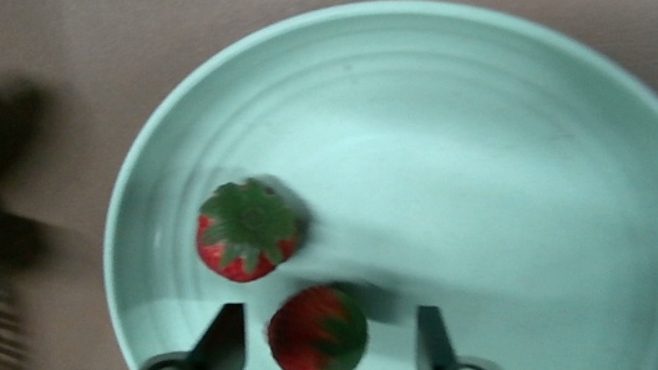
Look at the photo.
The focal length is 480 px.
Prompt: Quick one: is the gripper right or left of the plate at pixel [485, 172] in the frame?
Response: left

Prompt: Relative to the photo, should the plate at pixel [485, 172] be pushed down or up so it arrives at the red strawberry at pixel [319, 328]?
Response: down

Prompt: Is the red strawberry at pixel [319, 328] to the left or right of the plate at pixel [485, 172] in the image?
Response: left

